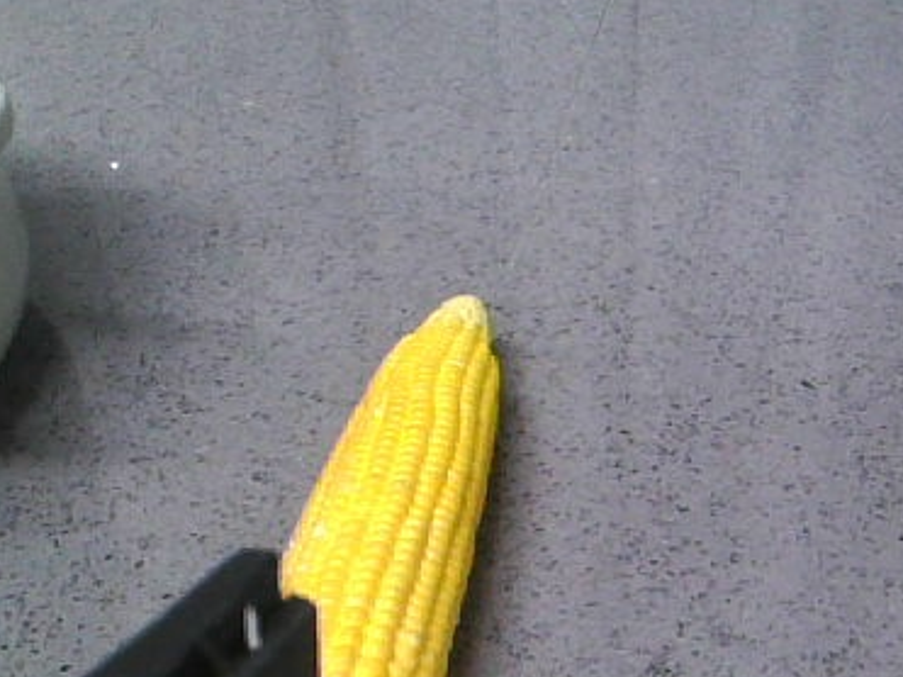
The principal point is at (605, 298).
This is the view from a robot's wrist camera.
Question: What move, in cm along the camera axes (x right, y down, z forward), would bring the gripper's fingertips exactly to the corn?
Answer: (-6.3, 3.4, 19.8)

